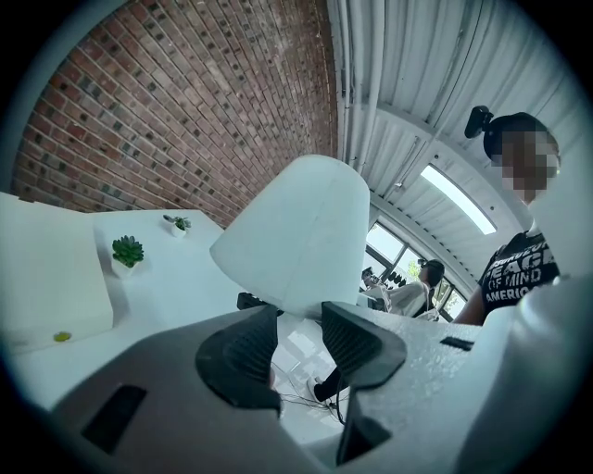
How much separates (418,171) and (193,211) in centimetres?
249.6

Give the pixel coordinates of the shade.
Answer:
(296, 232)

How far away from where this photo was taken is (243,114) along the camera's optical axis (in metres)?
0.735

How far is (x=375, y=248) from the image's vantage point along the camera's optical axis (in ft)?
9.802

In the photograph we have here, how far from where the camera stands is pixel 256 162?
3.655 ft

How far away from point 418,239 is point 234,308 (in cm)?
352.1

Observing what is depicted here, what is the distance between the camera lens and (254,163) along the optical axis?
1.105 m

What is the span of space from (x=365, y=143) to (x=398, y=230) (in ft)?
6.930

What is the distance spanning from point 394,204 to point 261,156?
115.64 inches

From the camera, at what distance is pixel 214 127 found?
666 millimetres

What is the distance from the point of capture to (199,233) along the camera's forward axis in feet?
2.151

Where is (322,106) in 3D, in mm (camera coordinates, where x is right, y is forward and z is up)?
(271, 1175, 1396)

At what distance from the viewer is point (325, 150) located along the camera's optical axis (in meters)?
1.824

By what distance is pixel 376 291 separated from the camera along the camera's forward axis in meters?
0.290

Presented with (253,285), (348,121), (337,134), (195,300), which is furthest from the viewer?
(337,134)

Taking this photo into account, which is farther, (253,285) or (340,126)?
(340,126)

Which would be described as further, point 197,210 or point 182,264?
point 197,210

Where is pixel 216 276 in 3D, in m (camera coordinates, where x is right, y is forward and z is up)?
(-0.309, 0.480, -0.155)
